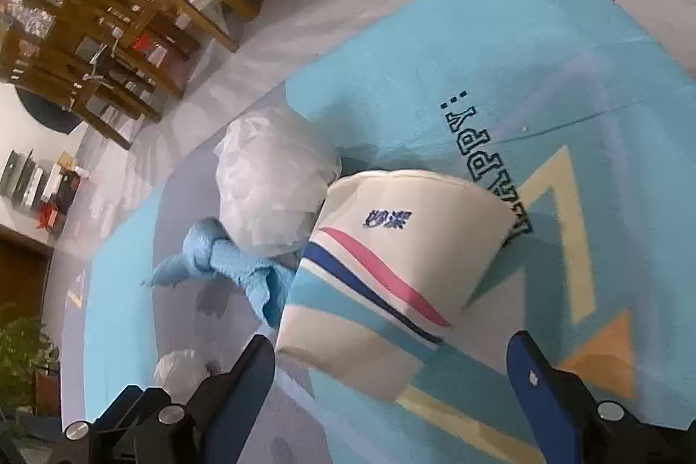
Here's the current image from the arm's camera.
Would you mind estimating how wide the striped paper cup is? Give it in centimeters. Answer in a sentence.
The real width of the striped paper cup is roughly 6.9 cm.
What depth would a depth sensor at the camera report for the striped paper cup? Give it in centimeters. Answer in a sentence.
The striped paper cup has a depth from the camera of 13.2 cm.
